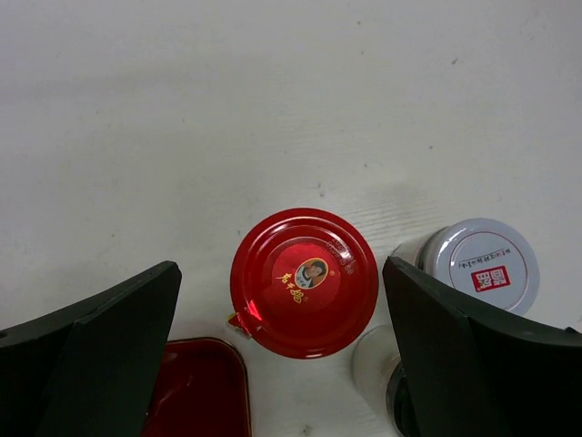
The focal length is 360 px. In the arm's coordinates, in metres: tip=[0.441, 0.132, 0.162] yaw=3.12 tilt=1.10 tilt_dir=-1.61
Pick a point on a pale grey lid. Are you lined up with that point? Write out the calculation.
Pale grey lid: at (479, 257)
Spot straight below the gripper: (280, 269)
Error right in the picture ≈ 0.111 m
Error up in the picture ≈ 0.008 m
Picture right, in the arm's axes = (cos(yaw), sin(yaw)) = (cos(3.12), sin(3.12)) = (-1.000, 0.022)
Picture up, in the arm's axes = (-sin(yaw), cos(yaw)) = (-0.022, -1.000)
Move = error right × picture right + error up × picture up = 0.111 × (-1.000, 0.022) + 0.008 × (-0.022, -1.000) = (-0.111, -0.006) m
Goal = tip + move = (0.441, 0.132) + (-0.111, -0.006) = (0.330, 0.126) m
Distance to move = √((-0.111)² + (-0.006)²) = 0.111 m
Lined up (within 0.02 m)? 0.111 ≥ 0.02, so no
